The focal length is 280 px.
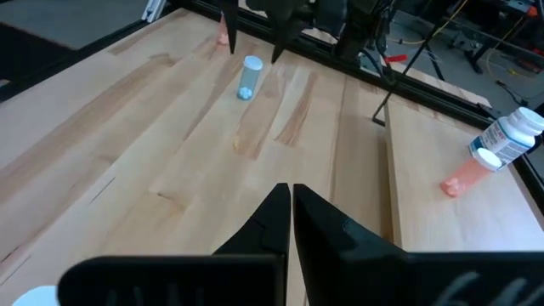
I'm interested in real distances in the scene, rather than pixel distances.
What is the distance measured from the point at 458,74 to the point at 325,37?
354.3 centimetres

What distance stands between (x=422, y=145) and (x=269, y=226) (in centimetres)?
38.3

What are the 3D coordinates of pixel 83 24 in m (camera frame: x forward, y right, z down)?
(2.135, -1.425, -1.001)

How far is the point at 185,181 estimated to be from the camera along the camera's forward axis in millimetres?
294

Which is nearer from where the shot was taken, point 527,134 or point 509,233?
point 509,233

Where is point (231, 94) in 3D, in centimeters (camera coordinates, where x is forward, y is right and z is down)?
(42.7, -5.6, -9.0)

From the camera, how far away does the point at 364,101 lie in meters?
0.53

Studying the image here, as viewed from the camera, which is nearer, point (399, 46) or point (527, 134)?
point (527, 134)

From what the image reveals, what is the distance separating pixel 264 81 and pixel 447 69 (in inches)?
147.22

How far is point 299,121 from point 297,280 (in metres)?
0.24

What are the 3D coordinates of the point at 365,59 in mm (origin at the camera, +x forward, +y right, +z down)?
(603, 211, -205)

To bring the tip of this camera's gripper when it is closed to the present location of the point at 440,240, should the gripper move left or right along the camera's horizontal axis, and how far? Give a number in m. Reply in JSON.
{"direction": "right", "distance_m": 0.161}

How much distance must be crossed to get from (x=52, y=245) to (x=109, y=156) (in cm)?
9.9

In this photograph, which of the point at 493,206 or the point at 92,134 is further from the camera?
the point at 493,206

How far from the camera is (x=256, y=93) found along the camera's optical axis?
17.60 inches

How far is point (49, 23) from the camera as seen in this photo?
202.7cm

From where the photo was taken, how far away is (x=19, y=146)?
26.7cm

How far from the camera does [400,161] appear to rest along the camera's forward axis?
0.35 m

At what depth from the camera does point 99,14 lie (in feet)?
7.54

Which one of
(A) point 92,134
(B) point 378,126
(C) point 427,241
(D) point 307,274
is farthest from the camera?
(B) point 378,126

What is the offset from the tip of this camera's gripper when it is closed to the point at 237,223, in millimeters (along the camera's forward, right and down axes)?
(168, -41, 51)

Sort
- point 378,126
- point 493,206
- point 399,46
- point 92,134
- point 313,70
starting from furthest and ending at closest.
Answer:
point 399,46, point 313,70, point 378,126, point 493,206, point 92,134

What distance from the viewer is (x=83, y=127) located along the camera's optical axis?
0.30 metres

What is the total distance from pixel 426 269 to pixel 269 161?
31.3 centimetres

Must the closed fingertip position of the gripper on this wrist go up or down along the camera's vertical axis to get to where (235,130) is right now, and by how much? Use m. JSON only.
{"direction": "up", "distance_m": 0.049}

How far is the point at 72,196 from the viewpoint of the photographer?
248 mm

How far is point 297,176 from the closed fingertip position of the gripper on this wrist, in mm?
238
